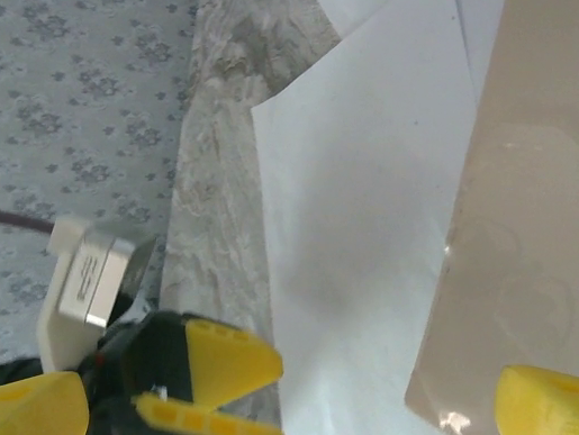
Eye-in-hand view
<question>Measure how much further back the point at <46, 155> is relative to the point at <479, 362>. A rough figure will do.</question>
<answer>337 millimeters.</answer>
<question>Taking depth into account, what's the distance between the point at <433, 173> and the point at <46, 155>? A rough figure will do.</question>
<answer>501 millimeters.</answer>
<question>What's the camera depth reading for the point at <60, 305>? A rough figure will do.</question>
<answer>188 millimeters.</answer>
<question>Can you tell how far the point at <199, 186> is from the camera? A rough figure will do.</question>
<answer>519 millimeters.</answer>
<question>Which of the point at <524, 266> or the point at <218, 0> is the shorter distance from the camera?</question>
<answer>The point at <524, 266>.</answer>
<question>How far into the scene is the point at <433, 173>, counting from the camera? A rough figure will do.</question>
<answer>246 millimeters.</answer>
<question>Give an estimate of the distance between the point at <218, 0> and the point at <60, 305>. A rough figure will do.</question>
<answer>412 millimeters.</answer>
